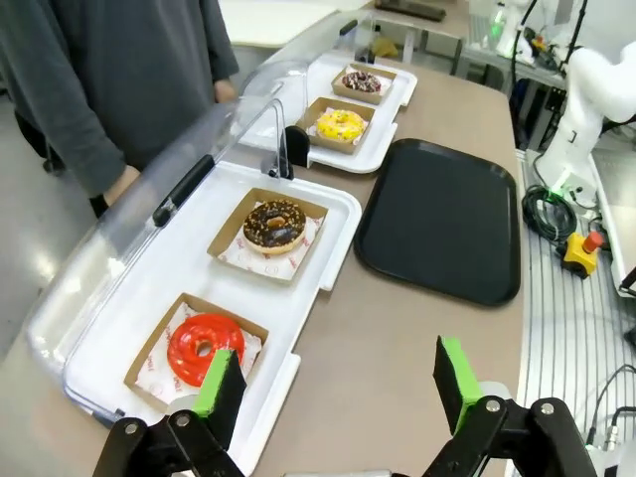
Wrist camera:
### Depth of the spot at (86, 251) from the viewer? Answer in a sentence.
Seen from the camera, the spot at (86, 251) lies at a depth of 30.1 centimeters.

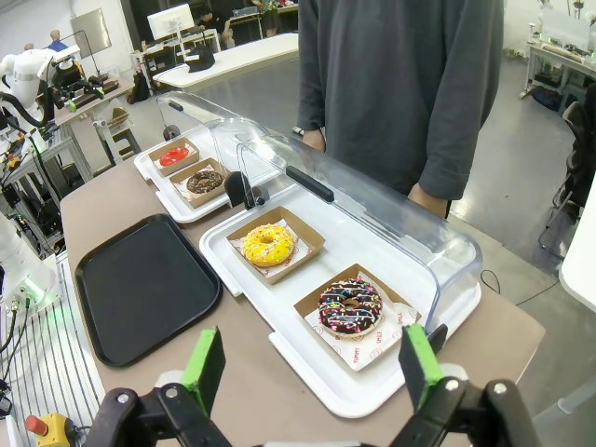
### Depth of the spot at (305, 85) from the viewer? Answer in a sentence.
Seen from the camera, the spot at (305, 85) lies at a depth of 74.3 centimeters.

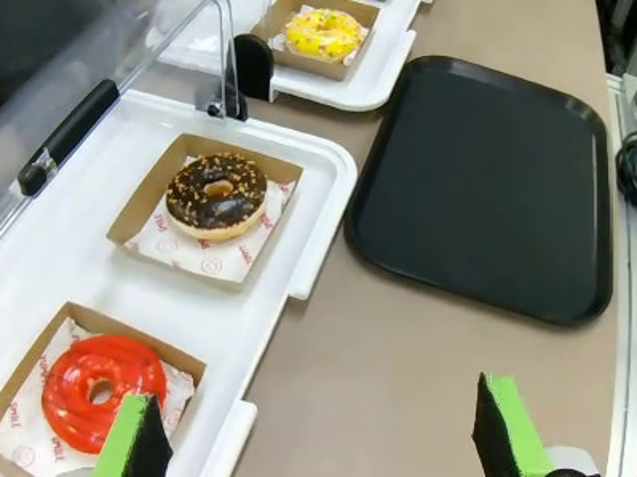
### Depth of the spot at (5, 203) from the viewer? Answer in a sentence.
Seen from the camera, the spot at (5, 203) lies at a depth of 29.7 centimeters.

